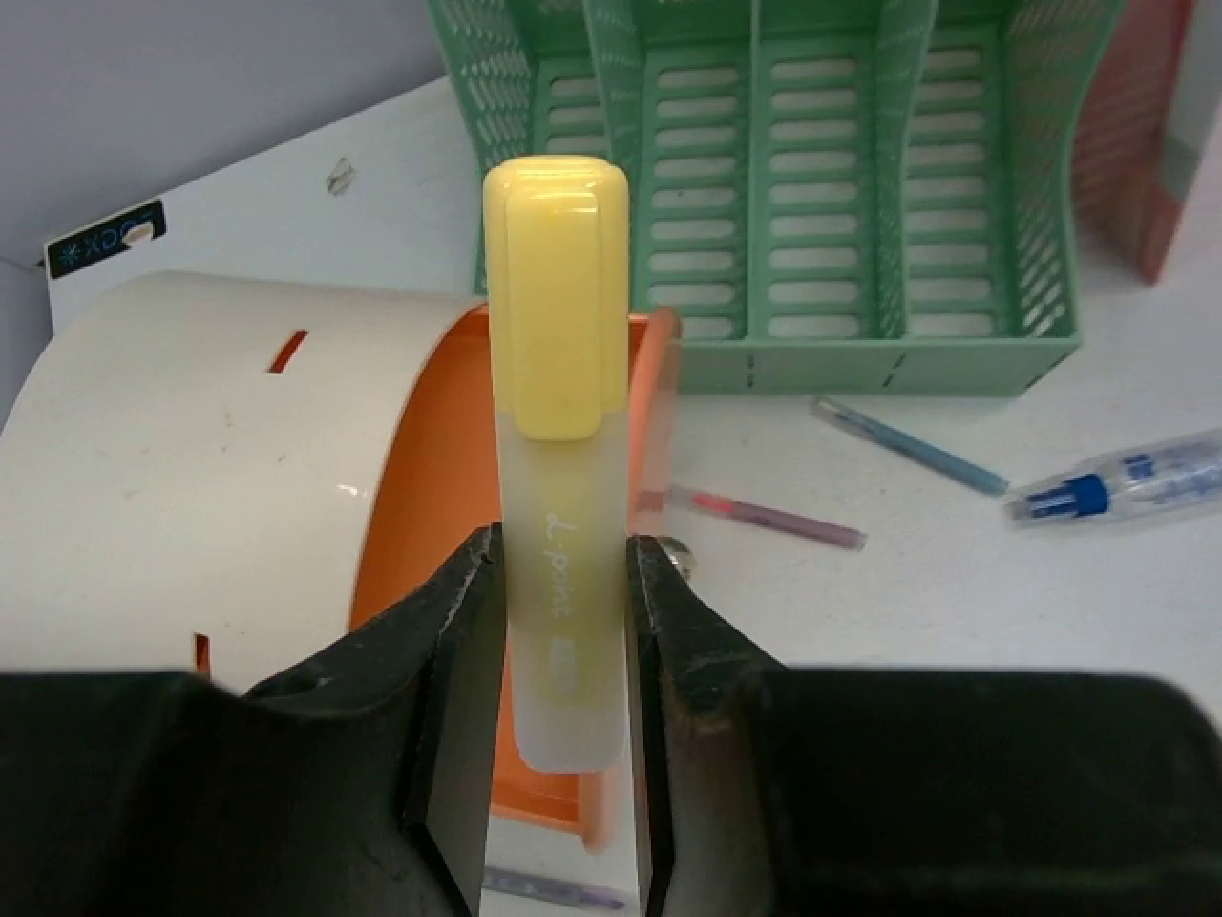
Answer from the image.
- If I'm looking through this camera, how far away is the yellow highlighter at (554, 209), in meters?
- 0.118 m
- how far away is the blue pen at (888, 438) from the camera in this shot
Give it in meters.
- 0.454 m
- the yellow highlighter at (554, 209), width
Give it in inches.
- 0.9 in
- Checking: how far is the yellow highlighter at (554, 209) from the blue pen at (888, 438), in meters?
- 0.384 m
